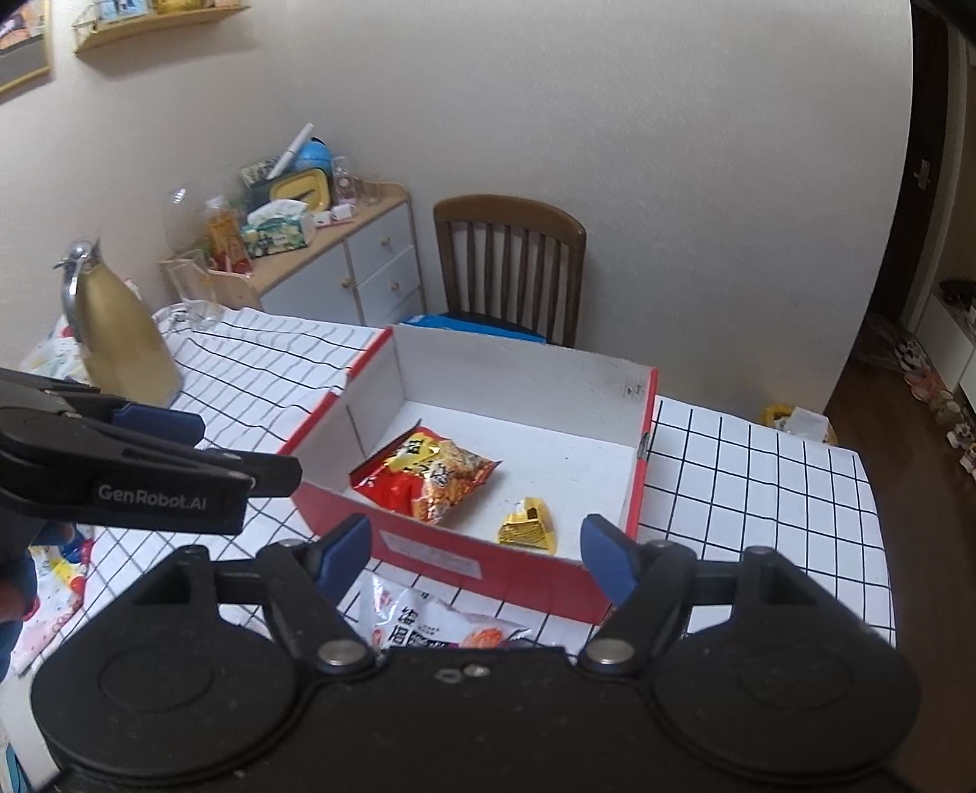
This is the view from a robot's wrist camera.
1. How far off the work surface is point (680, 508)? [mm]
Its height is 0 mm.
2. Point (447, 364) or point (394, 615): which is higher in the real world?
It's point (447, 364).
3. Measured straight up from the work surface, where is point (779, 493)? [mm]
It's 0 mm up.
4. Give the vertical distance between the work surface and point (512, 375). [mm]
It's 66 mm up.
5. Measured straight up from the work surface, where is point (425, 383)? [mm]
It's 34 mm up.
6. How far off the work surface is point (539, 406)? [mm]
It's 33 mm up.
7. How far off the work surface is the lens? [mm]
It's 355 mm up.
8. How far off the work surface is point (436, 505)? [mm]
Its height is 42 mm.
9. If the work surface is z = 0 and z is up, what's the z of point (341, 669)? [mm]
It's 295 mm up.
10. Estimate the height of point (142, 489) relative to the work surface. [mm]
It's 277 mm up.
